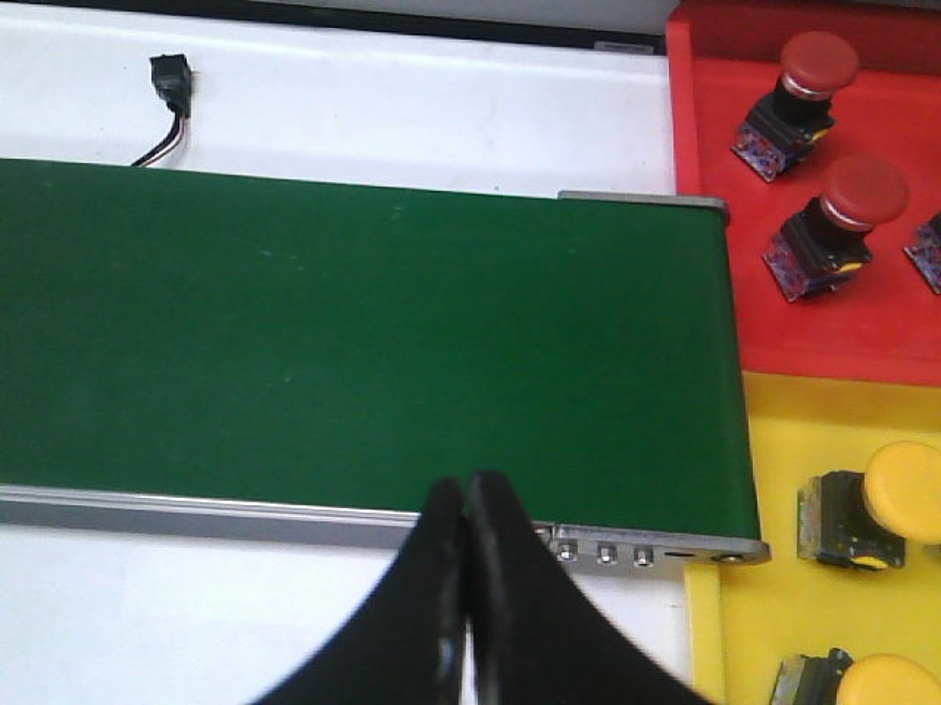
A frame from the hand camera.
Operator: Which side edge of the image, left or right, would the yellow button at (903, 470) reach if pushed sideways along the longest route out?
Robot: left
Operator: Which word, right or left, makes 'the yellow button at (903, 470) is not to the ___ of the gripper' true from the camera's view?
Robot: left
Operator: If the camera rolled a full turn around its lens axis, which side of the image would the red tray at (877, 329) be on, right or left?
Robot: right
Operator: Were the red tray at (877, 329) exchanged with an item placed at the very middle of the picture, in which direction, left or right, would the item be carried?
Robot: right
